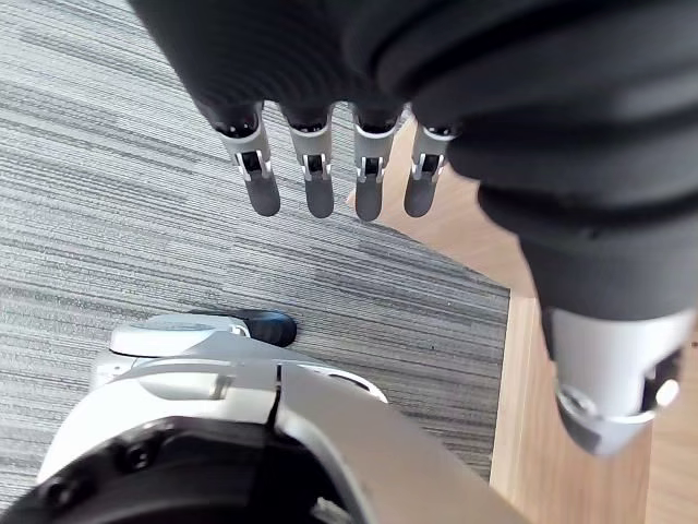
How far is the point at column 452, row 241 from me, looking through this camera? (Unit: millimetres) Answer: ~584 mm.
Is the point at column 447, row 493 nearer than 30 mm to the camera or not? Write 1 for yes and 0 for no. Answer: 0
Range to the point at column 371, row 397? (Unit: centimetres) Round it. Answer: ~9 cm.
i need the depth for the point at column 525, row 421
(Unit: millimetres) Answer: ~651 mm.
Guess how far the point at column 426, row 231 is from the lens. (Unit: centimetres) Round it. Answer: ~59 cm.
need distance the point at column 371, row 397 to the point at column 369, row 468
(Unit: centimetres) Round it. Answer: ~3 cm.
